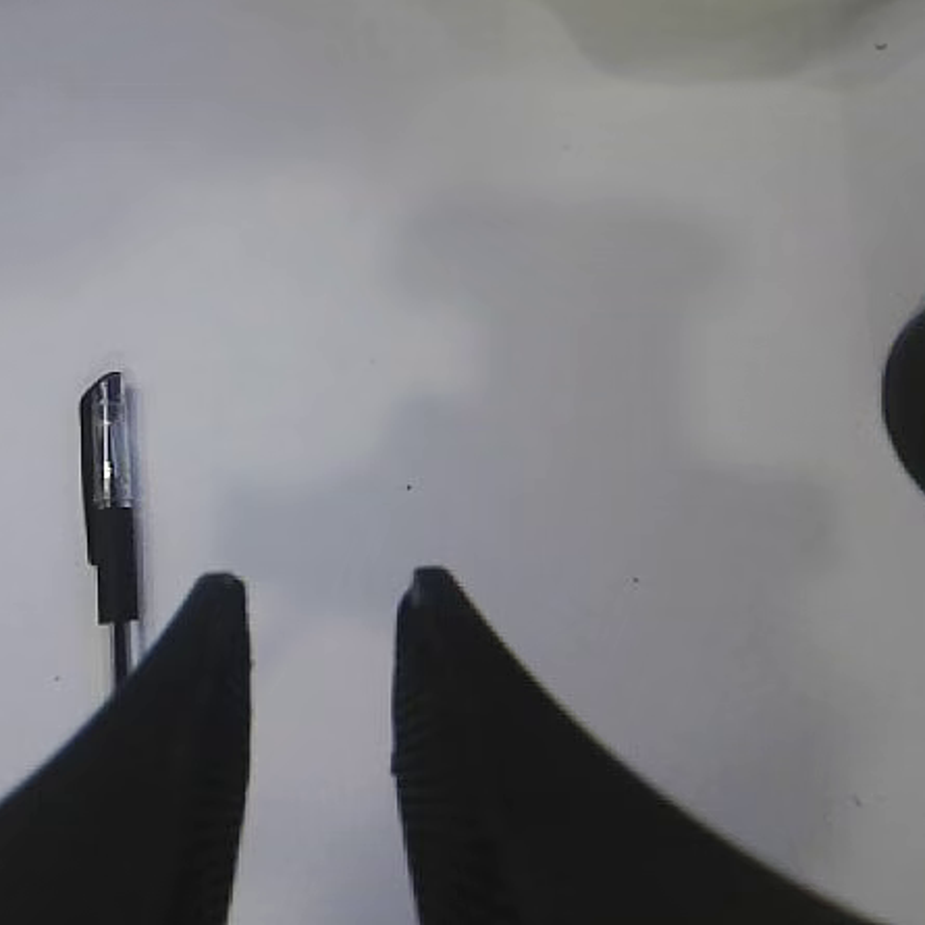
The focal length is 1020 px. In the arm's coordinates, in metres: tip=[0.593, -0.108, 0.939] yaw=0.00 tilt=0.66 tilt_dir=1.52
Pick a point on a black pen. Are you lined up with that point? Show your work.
Black pen: pixel (104, 406)
Spot straight below the gripper: (288, 616)
Gap right in the picture ≈ -0.051 m
Gap up in the picture ≈ 0.059 m
Picture right, in the arm's axes = (cos(yaw), sin(yaw)) = (cos(0.00), sin(0.00)) = (1.000, 0.000)
Picture up, in the arm's axes = (-sin(yaw), cos(yaw)) = (0.000, 1.000)
Move = gap right × picture right + gap up × picture up = -0.051 × (1.000, 0.000) + 0.059 × (0.000, 1.000) = (-0.051, 0.059) m
Target = tip + move = (0.593, -0.108) + (-0.051, 0.059) = (0.542, -0.049) m
Length of the move = √((-0.051)² + 0.059²) = 0.078 m
Lined up (within 0.02 m)? 0.078 ≥ 0.02, so no
